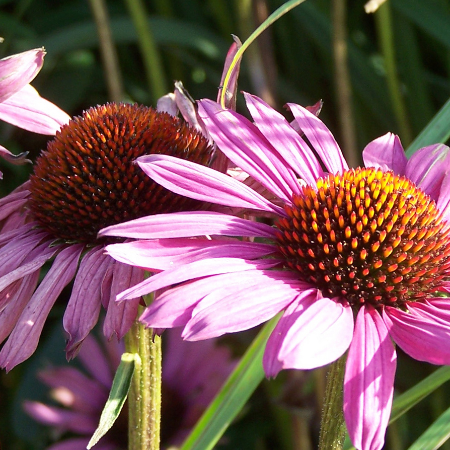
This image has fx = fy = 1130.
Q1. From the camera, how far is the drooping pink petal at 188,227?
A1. approx. 0.222 m

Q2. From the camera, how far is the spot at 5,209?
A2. approx. 0.263 m

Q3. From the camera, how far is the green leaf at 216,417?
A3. approx. 0.287 m

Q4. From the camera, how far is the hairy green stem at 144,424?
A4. approx. 0.235 m

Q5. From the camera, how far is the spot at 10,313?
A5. approx. 0.237 m

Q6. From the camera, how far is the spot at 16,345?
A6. approx. 0.226 m

